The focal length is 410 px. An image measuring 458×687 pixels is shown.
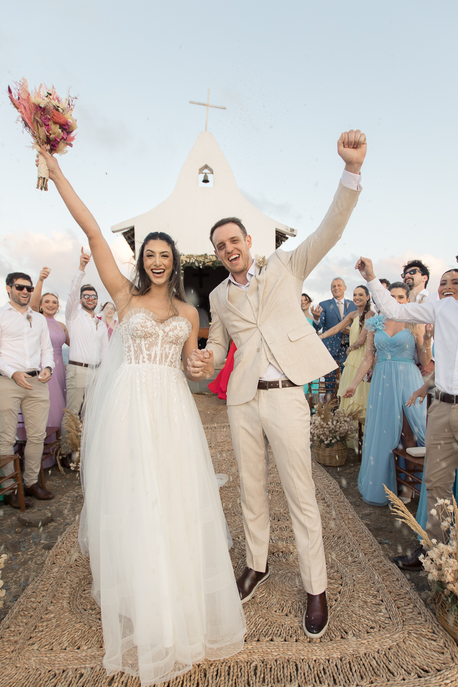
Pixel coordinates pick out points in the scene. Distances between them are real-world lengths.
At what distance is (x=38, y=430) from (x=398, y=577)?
13.2 feet

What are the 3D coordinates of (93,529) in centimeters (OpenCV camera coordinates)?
(-78, 106, 233)

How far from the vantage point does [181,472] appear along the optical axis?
228 cm

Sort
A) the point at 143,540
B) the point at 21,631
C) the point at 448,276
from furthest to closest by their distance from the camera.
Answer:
the point at 448,276 → the point at 21,631 → the point at 143,540

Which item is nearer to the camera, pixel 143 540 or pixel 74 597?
pixel 143 540

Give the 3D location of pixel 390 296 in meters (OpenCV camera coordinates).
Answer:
(1.28, -0.37, 3.26)

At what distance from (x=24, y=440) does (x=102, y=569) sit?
3885 millimetres

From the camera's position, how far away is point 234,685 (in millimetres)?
2059

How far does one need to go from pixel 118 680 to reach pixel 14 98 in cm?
317

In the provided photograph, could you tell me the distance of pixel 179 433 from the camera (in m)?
2.35

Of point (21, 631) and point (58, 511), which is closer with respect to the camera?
point (21, 631)

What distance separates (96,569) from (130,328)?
1448 millimetres

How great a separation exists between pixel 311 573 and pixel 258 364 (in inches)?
51.7

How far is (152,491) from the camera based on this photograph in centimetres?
219

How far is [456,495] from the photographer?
128 inches

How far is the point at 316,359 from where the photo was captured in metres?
2.46

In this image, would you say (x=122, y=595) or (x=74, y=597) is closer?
(x=122, y=595)

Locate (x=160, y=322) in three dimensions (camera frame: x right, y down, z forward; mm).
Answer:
(-426, -125, 2578)

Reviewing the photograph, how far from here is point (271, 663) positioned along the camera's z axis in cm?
219

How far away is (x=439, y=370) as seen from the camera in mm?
2976

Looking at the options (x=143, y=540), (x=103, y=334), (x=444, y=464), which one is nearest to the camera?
(x=143, y=540)

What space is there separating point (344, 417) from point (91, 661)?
415cm

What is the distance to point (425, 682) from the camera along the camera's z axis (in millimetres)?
2008
